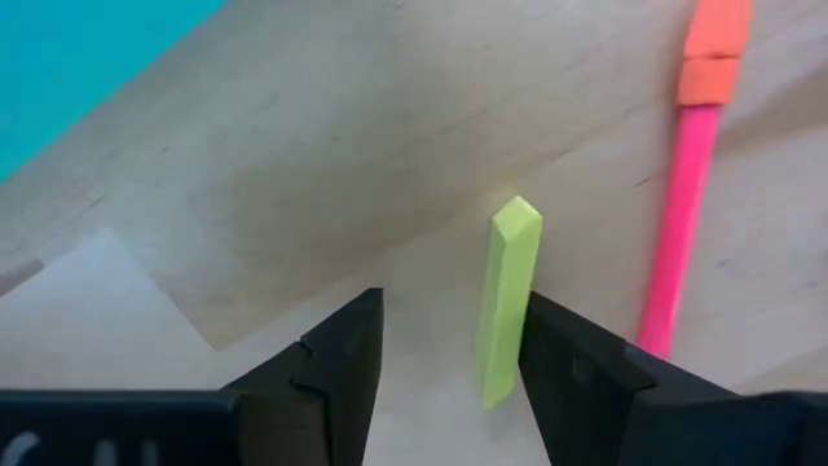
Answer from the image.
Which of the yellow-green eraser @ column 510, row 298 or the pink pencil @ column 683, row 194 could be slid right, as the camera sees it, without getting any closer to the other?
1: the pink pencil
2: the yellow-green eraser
1
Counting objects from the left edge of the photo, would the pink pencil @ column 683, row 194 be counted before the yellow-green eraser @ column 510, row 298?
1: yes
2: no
2
